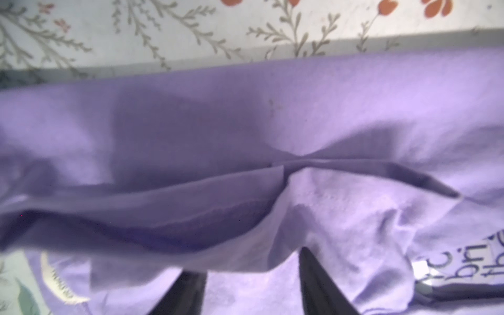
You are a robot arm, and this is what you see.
To reach the cream woven label near column 53, row 281, the hand has to go left.
In the gripper's frame, the cream woven label near column 53, row 281's up/down displacement from the approach line is 25 millimeters down.
Depth-wise, along the approach, the cream woven label near column 53, row 281 lies in front of the fingers by 5 millimeters.
